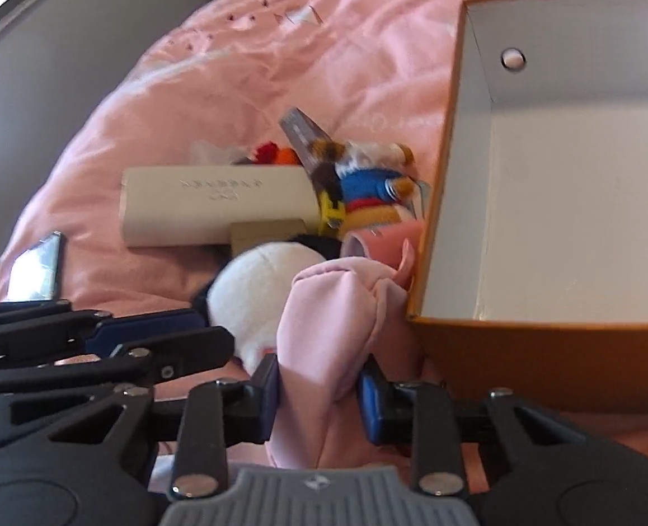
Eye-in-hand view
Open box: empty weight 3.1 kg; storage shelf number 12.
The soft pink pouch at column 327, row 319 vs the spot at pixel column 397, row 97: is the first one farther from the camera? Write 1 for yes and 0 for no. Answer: 0
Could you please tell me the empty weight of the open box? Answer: The open box has an empty weight of 3.1 kg.
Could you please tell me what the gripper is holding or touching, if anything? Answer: A soft pink fabric item
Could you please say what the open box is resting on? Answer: The pink bedding
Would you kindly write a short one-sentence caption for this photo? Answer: A robotic gripper reaches toward a small pile of assorted items beside an open box on pink bedding.
